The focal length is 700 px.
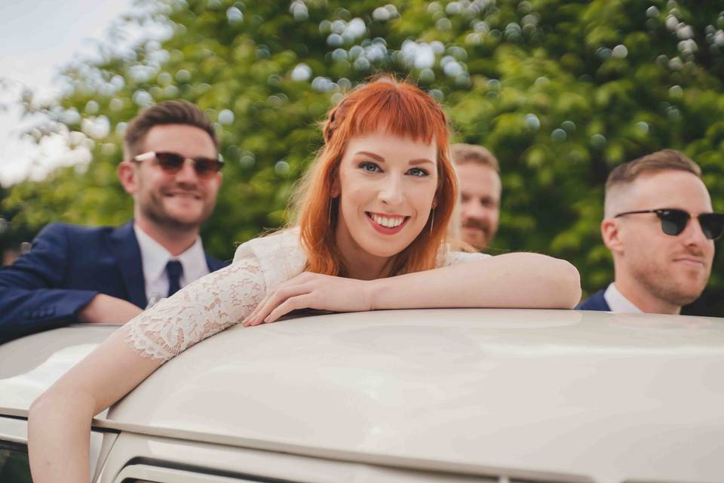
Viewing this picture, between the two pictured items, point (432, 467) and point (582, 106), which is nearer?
point (432, 467)

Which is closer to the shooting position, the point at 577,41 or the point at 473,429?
the point at 473,429

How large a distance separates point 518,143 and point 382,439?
4.35m

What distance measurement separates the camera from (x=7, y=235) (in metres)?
15.4

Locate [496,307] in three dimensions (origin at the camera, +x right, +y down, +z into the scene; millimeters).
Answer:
(333, 163, 1724)

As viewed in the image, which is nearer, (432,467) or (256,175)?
(432,467)

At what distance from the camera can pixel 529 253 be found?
1875 millimetres

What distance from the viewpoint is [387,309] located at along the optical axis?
1700 mm

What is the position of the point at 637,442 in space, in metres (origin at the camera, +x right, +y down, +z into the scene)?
(0.42, 0.31, 1.07)

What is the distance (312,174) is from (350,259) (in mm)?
341

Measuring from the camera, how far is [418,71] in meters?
5.93

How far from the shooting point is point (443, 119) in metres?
2.31

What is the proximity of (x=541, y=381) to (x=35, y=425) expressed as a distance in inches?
42.3

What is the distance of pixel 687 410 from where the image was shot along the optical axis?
1.10m

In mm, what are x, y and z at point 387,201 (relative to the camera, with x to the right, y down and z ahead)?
(74, -118, 2037)

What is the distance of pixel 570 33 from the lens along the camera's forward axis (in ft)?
17.5

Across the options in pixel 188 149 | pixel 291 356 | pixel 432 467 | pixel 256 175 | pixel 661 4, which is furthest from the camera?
pixel 256 175

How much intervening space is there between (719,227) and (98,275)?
293cm

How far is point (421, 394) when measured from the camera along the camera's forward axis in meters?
1.20

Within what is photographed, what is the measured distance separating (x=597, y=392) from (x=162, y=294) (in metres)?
2.83

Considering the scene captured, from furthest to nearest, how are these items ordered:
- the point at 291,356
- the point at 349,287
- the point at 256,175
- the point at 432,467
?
the point at 256,175 > the point at 349,287 > the point at 291,356 > the point at 432,467

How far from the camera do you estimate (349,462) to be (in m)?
1.17

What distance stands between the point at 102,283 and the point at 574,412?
2845 millimetres
